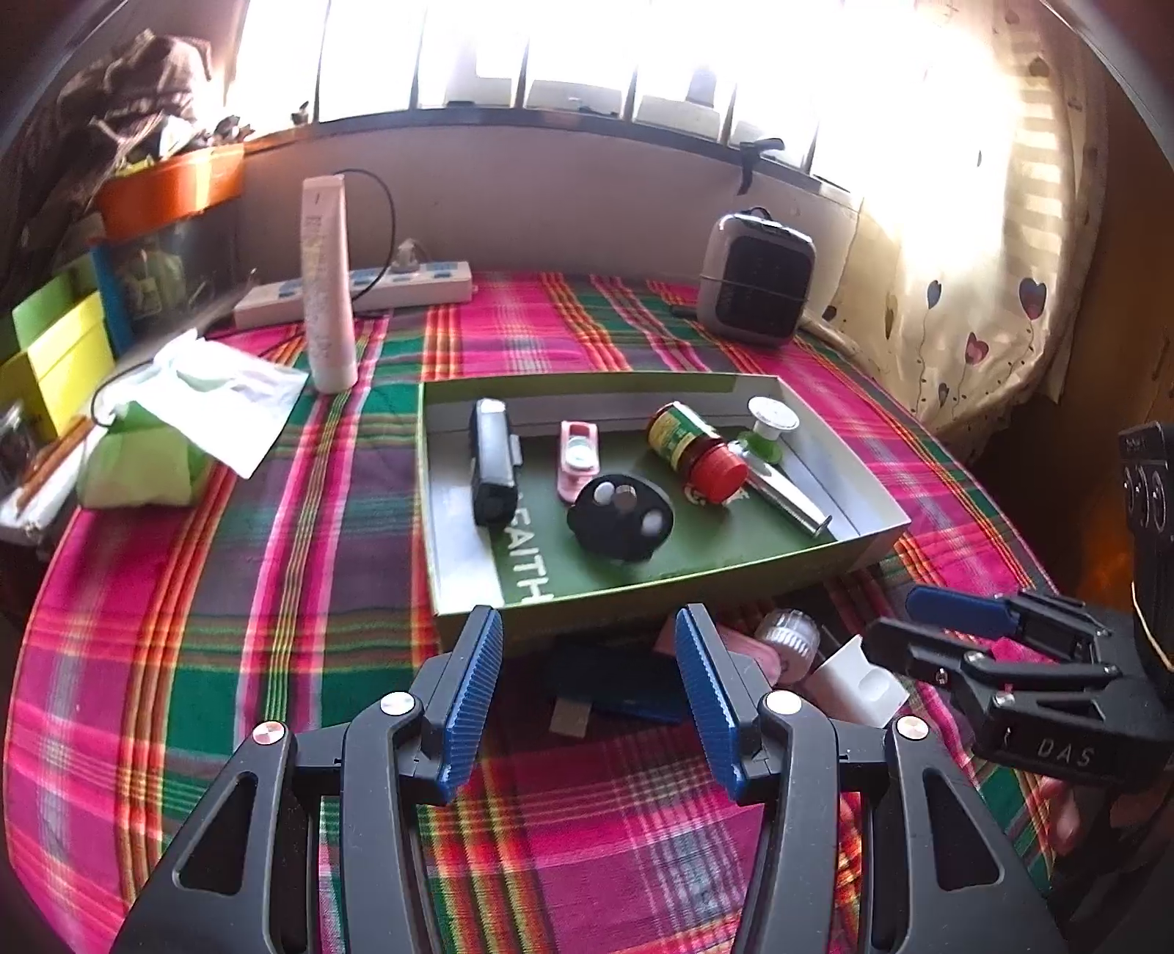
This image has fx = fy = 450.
Along the camera axes (x right, y down, z forward), how far is the white tube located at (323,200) from the camera in each direction? Give signed values in mm.
Answer: (-151, -172, 186)
